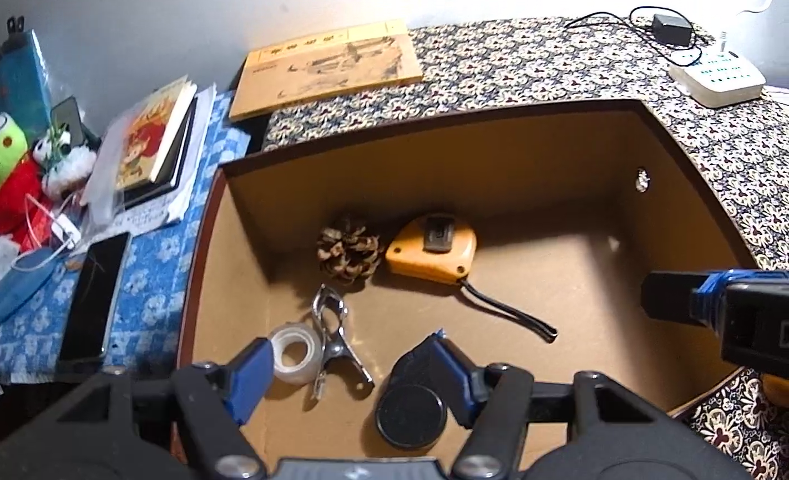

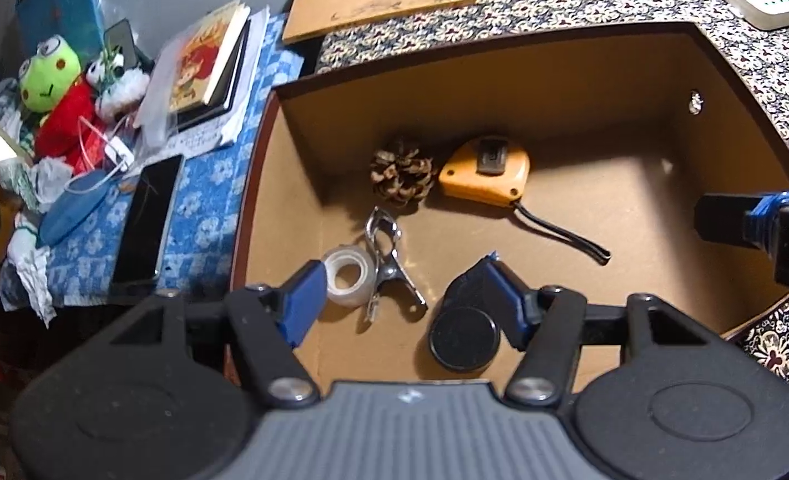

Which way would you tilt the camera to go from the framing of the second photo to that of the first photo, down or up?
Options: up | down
up
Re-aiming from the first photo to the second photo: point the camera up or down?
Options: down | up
down
